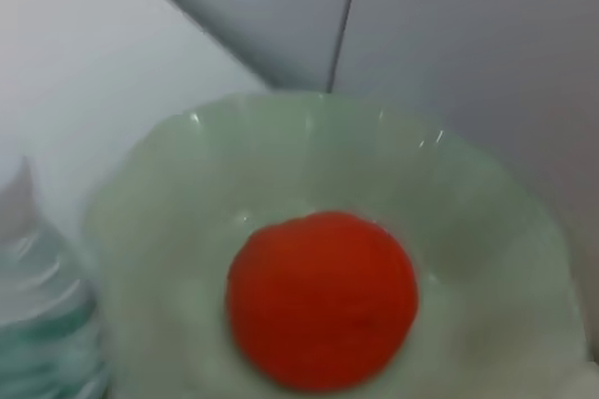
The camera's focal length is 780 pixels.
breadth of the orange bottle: Not in the image.
pale-green fruit plate position in the image: (498, 209)
